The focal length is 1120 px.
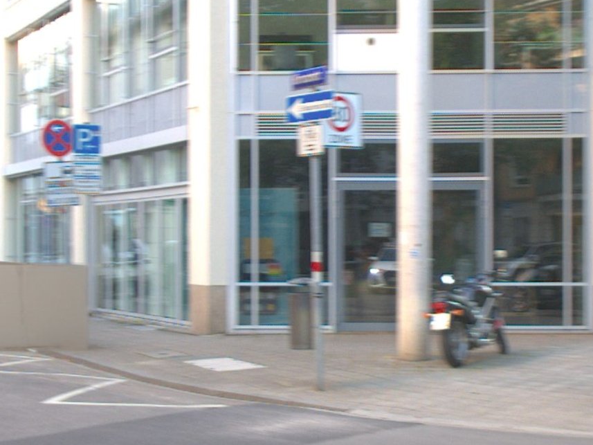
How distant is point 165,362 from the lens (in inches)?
596

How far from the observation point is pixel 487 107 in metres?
17.8

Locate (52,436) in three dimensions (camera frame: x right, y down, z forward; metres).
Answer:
(-2.04, 1.70, 9.43)

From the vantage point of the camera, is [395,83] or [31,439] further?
[395,83]

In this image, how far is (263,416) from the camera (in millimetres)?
10383

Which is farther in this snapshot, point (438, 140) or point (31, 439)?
point (438, 140)

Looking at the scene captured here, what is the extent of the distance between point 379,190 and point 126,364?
202 inches

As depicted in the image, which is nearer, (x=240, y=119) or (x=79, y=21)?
(x=240, y=119)

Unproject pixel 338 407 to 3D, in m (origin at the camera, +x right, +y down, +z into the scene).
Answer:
(0.42, 1.77, 11.12)

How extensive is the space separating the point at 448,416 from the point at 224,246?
7928 mm

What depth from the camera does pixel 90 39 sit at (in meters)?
23.8

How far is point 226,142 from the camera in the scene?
18.1m

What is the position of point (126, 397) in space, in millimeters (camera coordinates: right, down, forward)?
(-1789, 1768, 11927)

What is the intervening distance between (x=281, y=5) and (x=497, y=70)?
19.3 ft

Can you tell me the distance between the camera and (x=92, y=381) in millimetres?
13345

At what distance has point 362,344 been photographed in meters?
16.7

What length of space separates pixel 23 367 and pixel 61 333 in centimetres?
205

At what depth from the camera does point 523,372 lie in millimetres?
13425

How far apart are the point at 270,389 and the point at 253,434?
10.0ft

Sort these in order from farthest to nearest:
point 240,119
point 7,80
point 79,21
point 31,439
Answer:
point 7,80, point 79,21, point 240,119, point 31,439

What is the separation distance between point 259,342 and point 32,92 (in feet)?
41.3

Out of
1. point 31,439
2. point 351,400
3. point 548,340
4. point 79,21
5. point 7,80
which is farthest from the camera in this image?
point 7,80

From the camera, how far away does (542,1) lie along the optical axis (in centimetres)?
2315
